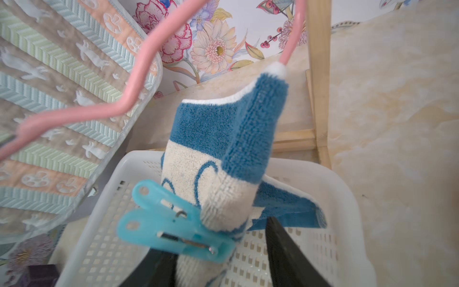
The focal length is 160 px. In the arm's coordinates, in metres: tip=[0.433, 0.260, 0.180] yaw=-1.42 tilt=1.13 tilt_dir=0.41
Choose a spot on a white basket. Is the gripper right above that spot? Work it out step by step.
White basket: pixel (104, 259)
Going straight down, the gripper lands at: (283, 245)
Error right in the picture: about -0.276 m
Error up in the picture: about -0.019 m
Picture right, in the arm's axes = (cos(yaw), sin(yaw)) = (cos(-1.42), sin(-1.42)) = (0.150, -0.989)
Picture up, in the arm's axes = (-sin(yaw), cos(yaw)) = (0.989, 0.150)
Move = error right * picture right + error up * picture up = -0.276 * (0.150, -0.989) + (-0.019) * (0.989, 0.150) = (-0.060, 0.270) m
Goal = tip + move = (0.433, 0.260) + (-0.060, 0.270) = (0.373, 0.530) m
Distance to move = sqrt((-0.060)^2 + 0.270^2) = 0.277 m
Lined up (within 0.02 m)? 0.277 >= 0.02, so no
